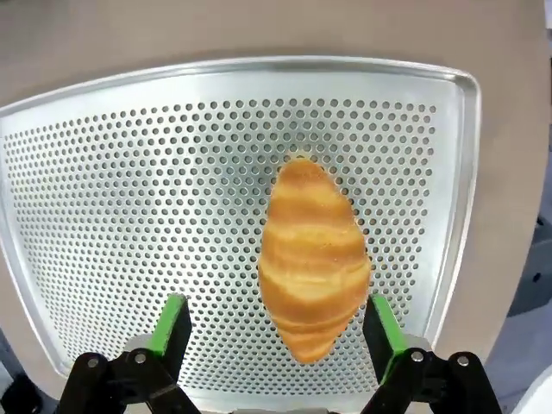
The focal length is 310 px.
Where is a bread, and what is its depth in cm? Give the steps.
Pixel: (313, 260)
Opposite edges: (258, 272), (365, 243)
Apparent size = √((365 − 258)² + (272 − 243)²) = 111 px
Actual size ≈ 6.5 cm
Depth = focal length × actual size ÷ apparent size = 310 × 6.5 ÷ 111 = 18.2 cm
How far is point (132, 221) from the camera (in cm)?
21.7
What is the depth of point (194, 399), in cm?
27.6
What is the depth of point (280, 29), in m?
0.169
